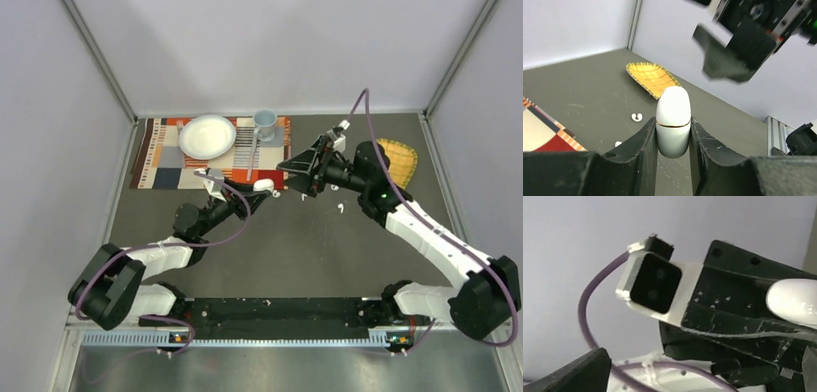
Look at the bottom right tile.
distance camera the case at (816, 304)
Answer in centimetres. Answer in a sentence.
That's 17.3 cm.

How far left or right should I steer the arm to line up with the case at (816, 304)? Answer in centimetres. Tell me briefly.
Around 5.4 cm right.

